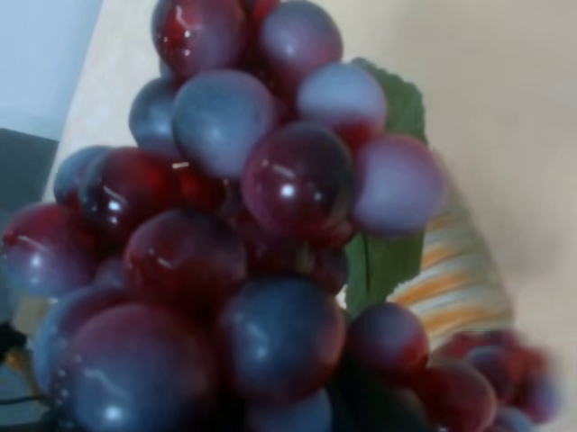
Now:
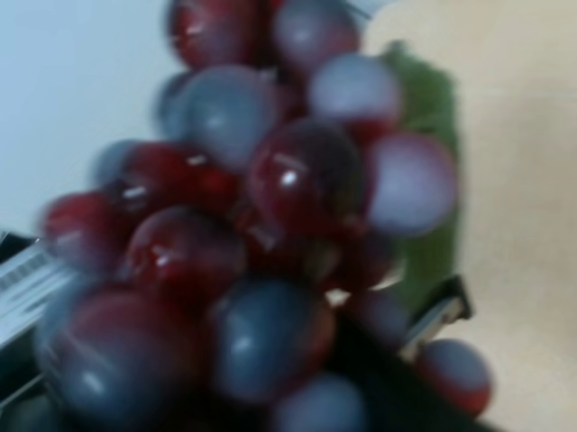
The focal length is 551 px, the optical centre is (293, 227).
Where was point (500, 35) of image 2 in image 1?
out of view
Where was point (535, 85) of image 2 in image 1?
out of view
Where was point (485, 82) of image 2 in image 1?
out of view
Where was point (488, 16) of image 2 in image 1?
out of view
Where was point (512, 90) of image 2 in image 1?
out of view
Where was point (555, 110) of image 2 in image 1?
out of view
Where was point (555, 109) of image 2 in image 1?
out of view
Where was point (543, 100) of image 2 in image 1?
out of view
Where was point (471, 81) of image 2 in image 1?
out of view
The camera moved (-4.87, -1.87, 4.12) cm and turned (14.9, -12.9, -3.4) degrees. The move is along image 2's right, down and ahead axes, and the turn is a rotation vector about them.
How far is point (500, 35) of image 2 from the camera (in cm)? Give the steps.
Same point in image 1: out of view, so can't triangulate
Depth by eye ≈ 48.5 cm
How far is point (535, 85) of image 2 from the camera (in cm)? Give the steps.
Same point in image 1: out of view, so can't triangulate
Depth by eye ≈ 43.6 cm
